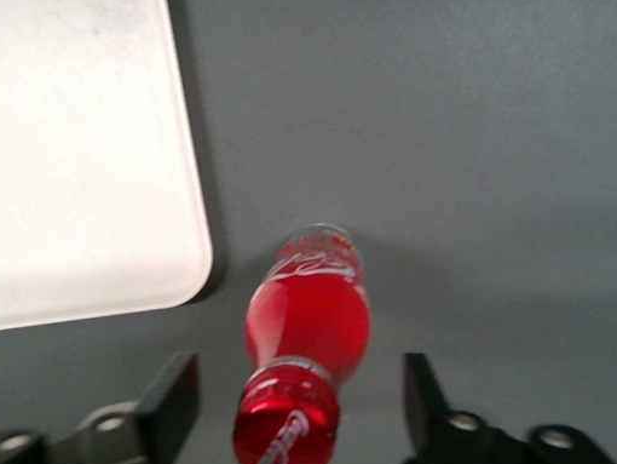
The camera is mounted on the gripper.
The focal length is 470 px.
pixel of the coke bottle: column 300, row 333
